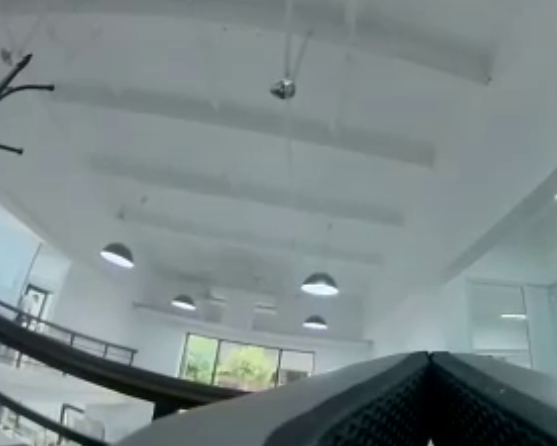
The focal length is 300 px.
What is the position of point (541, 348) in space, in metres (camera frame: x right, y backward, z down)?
(3.843, -3.337, 2.127)

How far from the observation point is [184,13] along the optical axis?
3.01 metres

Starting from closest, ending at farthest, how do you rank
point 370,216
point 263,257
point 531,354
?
point 531,354
point 370,216
point 263,257

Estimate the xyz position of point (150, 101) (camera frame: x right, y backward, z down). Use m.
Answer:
(-1.938, -4.556, -1.671)

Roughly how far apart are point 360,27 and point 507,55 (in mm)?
1566

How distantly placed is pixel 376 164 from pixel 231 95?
2.26 meters

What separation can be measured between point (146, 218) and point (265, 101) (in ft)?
14.66

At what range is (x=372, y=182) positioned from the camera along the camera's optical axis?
4828mm

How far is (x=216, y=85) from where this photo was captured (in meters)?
4.00

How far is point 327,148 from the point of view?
440.6cm

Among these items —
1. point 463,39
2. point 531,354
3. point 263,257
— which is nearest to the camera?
point 463,39

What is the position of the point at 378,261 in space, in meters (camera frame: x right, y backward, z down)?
(2.190, -6.709, 0.898)

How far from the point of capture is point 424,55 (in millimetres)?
2618

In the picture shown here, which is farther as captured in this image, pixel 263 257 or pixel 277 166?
pixel 263 257

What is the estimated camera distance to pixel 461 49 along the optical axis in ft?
8.09

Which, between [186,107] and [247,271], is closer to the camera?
[186,107]

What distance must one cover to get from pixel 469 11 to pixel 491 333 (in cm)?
442.9

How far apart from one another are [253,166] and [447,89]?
10.784 feet

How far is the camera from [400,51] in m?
2.66

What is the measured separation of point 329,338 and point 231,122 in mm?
6015

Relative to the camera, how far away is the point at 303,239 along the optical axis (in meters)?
6.77

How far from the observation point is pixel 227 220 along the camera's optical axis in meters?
6.83
